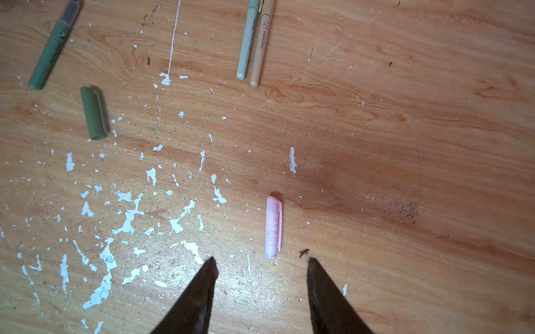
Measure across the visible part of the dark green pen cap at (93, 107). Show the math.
Physical span ≈ 5.7 cm
Edges: (89, 88), (100, 139)
Apparent span = √((100 - 89)² + (139 - 88)²) = 52 px
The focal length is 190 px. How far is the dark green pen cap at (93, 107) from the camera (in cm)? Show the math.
Distance from the camera = focal length · physical span / apparent span = 190 · 5.7 / 52 = 20.8 cm
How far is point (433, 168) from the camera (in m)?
0.212
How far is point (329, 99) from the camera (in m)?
0.221
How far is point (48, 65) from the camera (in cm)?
22.2
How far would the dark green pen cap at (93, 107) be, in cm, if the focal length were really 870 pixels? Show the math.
Distance from the camera = focal length · physical span / apparent span = 870 · 5.7 / 52 = 95.4 cm
